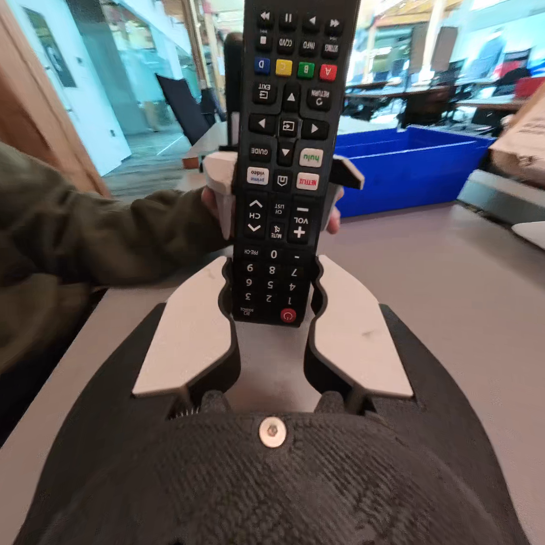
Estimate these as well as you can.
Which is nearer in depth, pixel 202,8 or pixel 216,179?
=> pixel 216,179
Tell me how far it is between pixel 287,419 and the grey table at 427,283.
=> approximately 28 cm
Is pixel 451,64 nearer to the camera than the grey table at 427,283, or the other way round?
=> the grey table at 427,283
